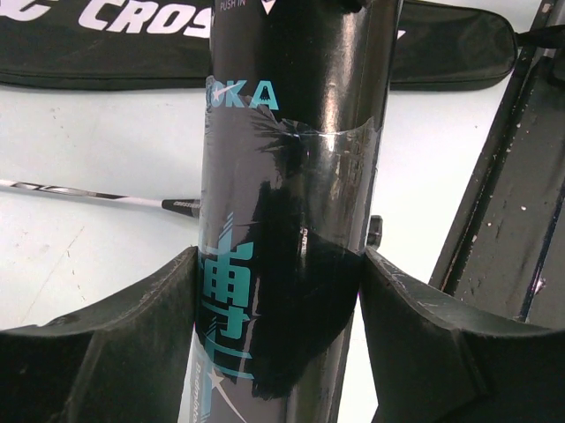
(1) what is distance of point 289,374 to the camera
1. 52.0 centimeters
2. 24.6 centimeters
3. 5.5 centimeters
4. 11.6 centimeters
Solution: 4. 11.6 centimeters
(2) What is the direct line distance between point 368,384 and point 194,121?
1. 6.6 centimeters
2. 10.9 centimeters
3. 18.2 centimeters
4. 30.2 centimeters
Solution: 4. 30.2 centimeters
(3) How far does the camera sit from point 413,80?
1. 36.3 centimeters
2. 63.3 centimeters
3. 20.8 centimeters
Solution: 1. 36.3 centimeters
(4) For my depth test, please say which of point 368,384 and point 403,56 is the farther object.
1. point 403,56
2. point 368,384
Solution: 1. point 403,56
